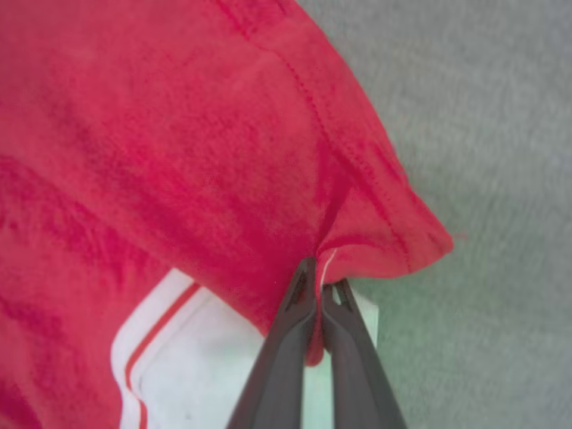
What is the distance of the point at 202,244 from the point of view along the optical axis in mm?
111

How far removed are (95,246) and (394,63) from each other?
13.6cm

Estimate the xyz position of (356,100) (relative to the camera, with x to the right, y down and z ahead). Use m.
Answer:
(0.027, -0.043, 0.111)

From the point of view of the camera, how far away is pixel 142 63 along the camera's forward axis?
111 mm

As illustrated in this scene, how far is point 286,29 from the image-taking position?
11.0 centimetres

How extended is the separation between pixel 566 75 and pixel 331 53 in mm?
100

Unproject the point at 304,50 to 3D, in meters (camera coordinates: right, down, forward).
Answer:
(0.007, -0.061, 0.110)

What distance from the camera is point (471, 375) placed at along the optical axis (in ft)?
0.389

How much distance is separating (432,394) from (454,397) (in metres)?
0.010

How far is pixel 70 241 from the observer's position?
118 millimetres

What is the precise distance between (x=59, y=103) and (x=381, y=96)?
0.120 m

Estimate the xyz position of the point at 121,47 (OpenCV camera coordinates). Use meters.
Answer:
(-0.059, -0.061, 0.111)

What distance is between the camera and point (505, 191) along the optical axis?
11.3 centimetres

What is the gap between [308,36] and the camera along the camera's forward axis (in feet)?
0.363

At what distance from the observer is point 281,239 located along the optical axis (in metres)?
0.111

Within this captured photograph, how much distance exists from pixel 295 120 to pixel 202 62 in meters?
0.040

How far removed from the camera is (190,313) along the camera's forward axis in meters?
0.111

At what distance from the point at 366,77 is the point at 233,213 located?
7.4 cm
